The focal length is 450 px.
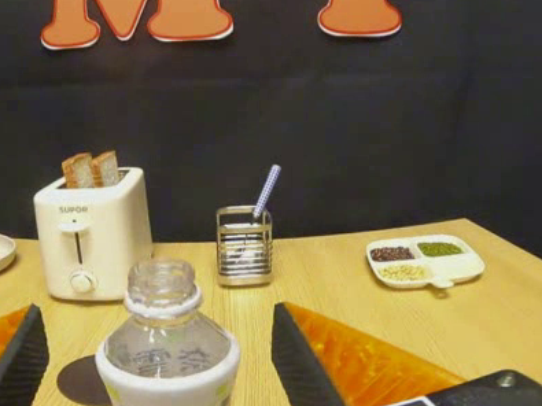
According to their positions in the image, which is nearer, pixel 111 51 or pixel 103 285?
pixel 103 285

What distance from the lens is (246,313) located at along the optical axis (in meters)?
0.489

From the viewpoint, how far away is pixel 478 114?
73.8 cm

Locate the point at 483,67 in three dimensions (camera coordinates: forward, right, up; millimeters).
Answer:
(717, 398, 250)

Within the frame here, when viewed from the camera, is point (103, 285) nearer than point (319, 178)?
Yes

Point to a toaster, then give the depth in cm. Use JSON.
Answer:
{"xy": [92, 235], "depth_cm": 48.9}

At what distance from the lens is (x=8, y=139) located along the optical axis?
70.6 cm

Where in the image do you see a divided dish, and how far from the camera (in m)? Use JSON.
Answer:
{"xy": [424, 259], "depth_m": 0.577}

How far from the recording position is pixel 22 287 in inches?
20.10

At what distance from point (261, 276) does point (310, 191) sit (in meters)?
0.239

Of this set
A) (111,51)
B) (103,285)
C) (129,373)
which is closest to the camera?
(129,373)

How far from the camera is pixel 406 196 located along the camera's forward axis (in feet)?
2.524

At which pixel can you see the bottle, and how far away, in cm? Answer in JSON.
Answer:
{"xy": [169, 392], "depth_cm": 16.5}

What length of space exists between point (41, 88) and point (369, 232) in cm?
62.6

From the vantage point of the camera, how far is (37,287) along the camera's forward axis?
51.8 cm

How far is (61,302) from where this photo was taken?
48.9 centimetres

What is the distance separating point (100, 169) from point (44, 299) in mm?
211

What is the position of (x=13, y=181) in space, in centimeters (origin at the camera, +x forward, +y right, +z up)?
(72.9, -46.8, 3.2)

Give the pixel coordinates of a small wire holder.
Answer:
(243, 244)

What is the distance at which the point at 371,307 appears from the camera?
0.491 meters

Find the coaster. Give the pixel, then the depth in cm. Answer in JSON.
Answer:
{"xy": [84, 381], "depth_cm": 34.4}

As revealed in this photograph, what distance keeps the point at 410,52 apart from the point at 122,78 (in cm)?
49.1
